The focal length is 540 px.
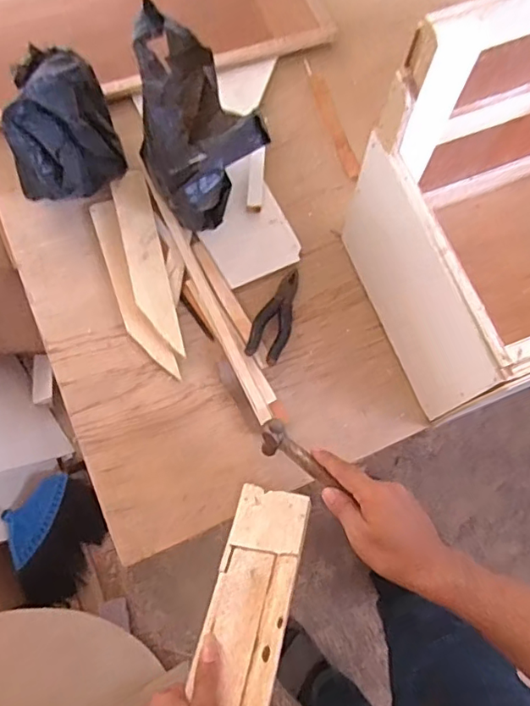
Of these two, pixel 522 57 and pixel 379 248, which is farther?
pixel 379 248

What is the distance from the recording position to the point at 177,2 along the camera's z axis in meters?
0.878

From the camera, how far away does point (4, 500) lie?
44.85 inches

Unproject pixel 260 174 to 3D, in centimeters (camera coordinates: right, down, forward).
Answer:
(-0.7, -25.4, 77.6)

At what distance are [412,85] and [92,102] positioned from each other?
0.435 m

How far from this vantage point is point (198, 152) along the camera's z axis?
0.604 m

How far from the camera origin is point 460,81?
49.5 cm

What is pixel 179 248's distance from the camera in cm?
73.6

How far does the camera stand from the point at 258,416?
67.8cm

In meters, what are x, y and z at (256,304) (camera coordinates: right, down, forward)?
(-0.012, -0.065, 0.723)

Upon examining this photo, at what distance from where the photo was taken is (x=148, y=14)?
581mm

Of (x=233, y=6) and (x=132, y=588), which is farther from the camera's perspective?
(x=132, y=588)

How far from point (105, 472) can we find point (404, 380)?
15.59 inches

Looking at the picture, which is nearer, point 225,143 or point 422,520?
point 422,520

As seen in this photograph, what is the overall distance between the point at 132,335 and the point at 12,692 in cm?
73.3

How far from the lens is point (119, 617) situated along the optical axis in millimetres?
1252

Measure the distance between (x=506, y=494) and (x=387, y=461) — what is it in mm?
301

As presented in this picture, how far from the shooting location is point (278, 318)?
71.6 centimetres

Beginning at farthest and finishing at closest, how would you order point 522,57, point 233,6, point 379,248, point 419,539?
point 233,6
point 379,248
point 522,57
point 419,539

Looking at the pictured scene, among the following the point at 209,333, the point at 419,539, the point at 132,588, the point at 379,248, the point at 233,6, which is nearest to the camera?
the point at 419,539

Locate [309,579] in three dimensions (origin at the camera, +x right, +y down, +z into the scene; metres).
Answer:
(0.105, 0.534, 1.283)

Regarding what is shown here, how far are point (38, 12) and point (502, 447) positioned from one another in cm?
132.8

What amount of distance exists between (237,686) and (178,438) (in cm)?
28.2
